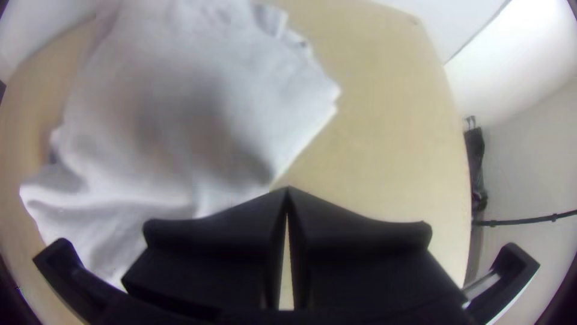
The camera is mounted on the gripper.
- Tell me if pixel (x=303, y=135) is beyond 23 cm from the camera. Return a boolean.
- false
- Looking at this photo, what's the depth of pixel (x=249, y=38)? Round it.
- 16 cm
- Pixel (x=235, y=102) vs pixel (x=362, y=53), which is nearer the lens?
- pixel (x=235, y=102)
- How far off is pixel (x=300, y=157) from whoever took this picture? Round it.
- 14 cm
